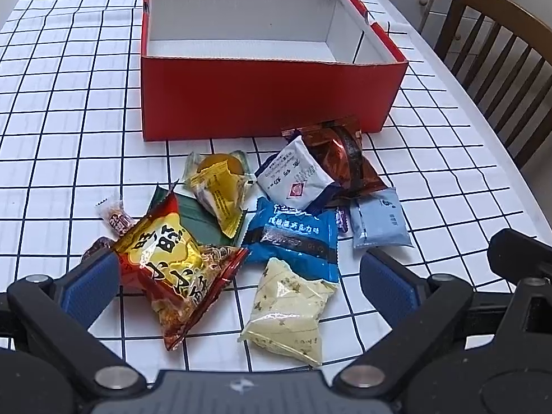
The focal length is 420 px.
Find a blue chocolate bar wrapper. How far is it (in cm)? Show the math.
Location: (293, 237)
Edge pixels: (247, 230), (337, 251)
Size in pixels = sqrt((337 - 247)^2 + (251 - 230)^2) = 92 px
Physical size: about 8.1 cm
Depth = focal length * physical size / size in pixels = 420 * 8.1 / 92 = 37.0 cm
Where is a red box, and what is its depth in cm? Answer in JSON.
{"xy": [268, 100], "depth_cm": 41.8}
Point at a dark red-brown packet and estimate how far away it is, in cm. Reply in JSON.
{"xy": [343, 156], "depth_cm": 38.0}
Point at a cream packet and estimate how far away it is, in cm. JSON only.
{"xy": [290, 310], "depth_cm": 28.9}
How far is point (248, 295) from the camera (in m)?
0.332
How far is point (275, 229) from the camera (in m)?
0.348
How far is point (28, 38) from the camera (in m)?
0.551
